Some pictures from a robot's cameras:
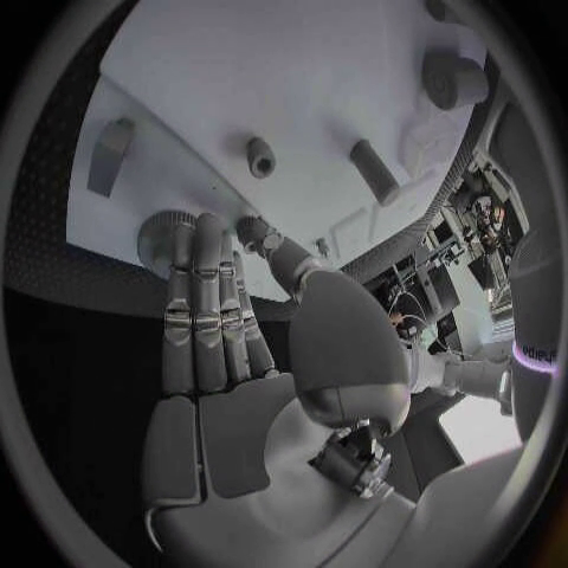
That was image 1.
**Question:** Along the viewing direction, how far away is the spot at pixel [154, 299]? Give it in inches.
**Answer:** Roughly 7 inches.

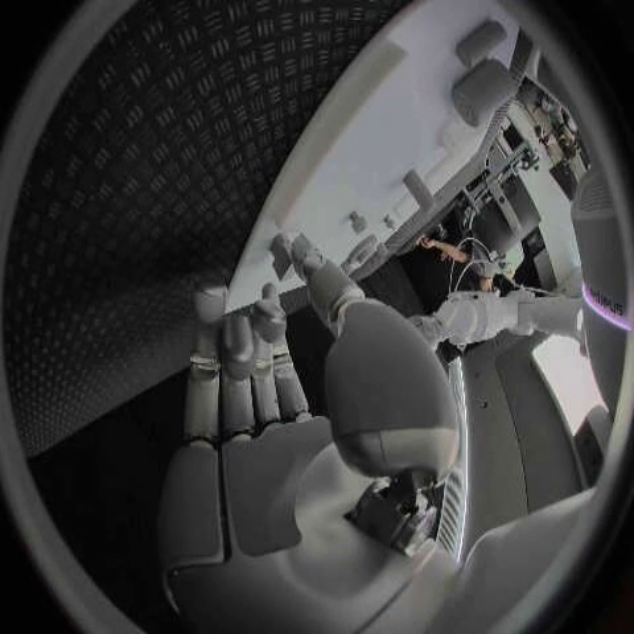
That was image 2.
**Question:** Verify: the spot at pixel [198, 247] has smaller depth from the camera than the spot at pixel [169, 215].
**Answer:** No.

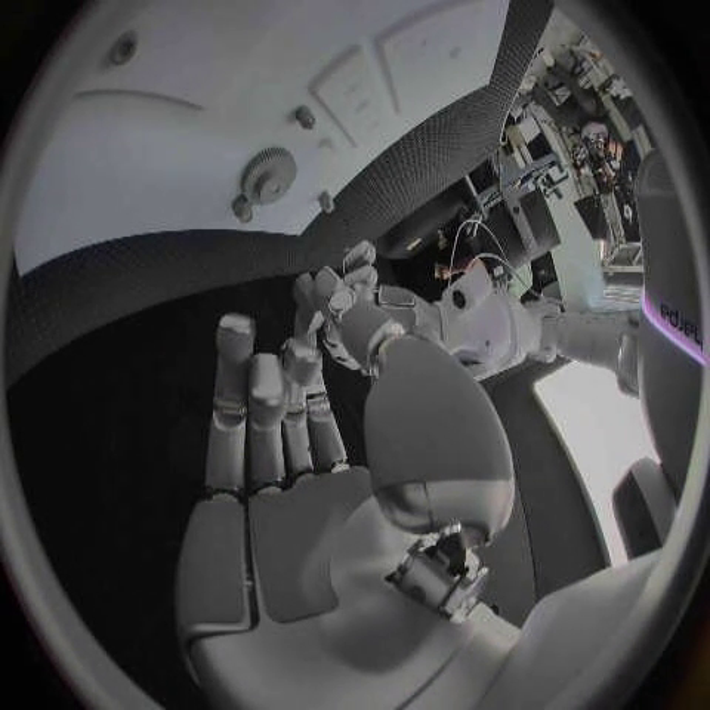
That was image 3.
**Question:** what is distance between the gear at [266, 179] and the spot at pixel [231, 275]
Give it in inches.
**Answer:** Roughly 7 inches.

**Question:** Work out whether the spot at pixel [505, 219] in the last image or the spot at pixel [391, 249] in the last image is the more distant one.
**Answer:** The spot at pixel [391, 249] in the last image.

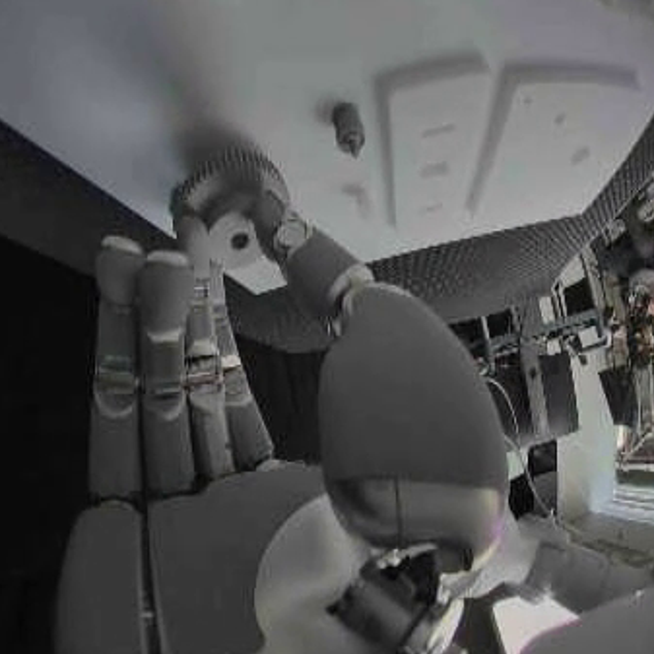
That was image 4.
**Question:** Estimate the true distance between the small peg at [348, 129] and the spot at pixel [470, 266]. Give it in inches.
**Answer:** Roughly 11 inches.

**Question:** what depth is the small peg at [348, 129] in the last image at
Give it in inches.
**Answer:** Roughly 4 inches.

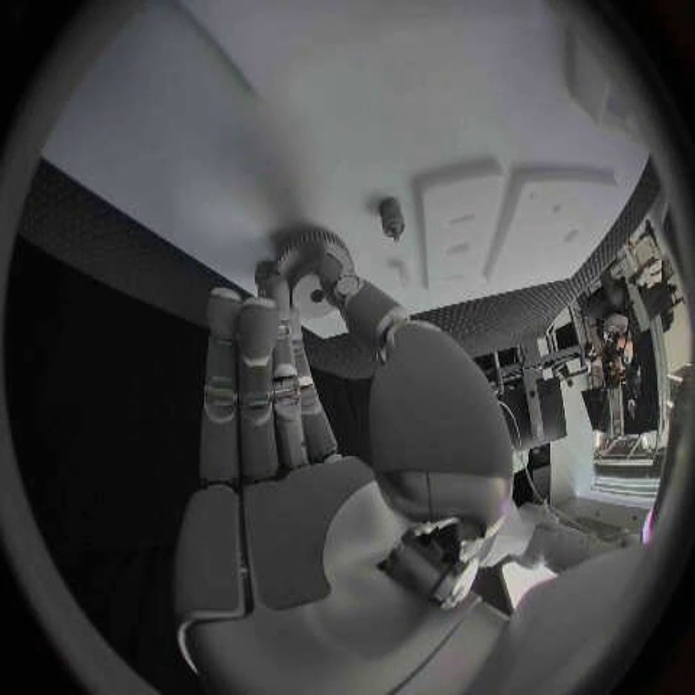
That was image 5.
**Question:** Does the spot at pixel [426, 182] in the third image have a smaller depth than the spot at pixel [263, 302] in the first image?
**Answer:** No.

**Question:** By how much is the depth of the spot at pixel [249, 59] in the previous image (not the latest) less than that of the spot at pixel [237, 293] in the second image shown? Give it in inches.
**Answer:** 3 inches.

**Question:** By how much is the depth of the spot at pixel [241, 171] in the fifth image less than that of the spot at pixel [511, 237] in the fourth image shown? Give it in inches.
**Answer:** 7 inches.

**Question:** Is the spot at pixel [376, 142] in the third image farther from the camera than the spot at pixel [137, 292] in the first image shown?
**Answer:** Yes.

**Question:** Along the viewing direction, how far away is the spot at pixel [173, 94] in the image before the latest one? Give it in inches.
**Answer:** Roughly 3 inches.

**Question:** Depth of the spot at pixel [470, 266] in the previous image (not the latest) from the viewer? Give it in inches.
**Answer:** Roughly 13 inches.

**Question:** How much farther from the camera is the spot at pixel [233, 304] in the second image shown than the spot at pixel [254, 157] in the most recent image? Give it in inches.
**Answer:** 4 inches.

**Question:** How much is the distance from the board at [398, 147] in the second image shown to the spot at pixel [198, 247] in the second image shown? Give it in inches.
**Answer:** Roughly 6 inches.

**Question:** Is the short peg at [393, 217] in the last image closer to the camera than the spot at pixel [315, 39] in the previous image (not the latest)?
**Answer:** No.

